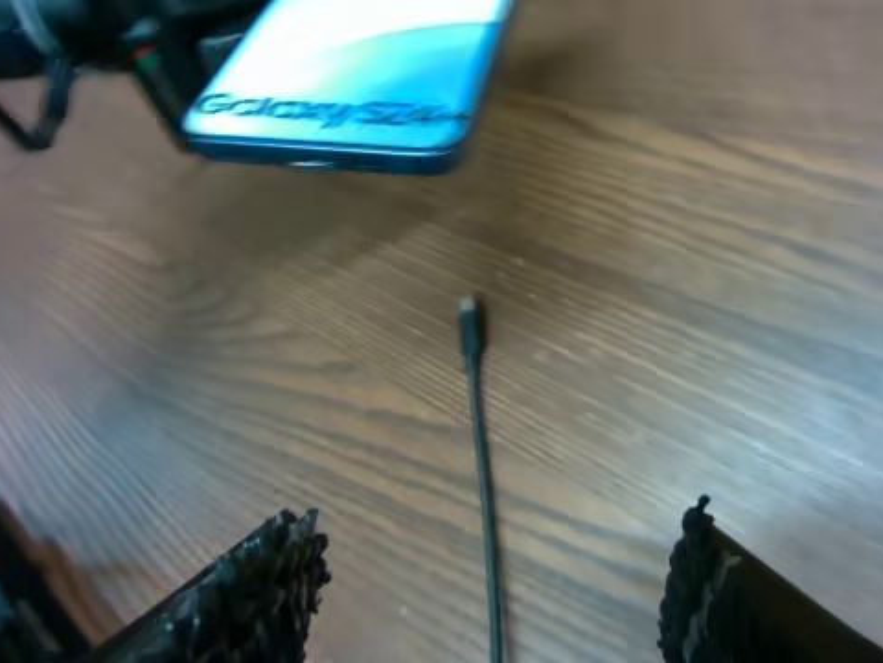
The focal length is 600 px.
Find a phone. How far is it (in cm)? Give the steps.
Pixel: (344, 91)
Edge pixels: (206, 87), (484, 87)
Size in the image = 484 - 206 = 278 px
True size ≈ 7.4 cm
Depth = focal length · true size / size in the image = 600 · 7.4 / 278 = 16.0 cm
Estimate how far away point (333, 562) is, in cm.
28.1
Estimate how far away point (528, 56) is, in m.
0.319
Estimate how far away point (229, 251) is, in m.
0.380
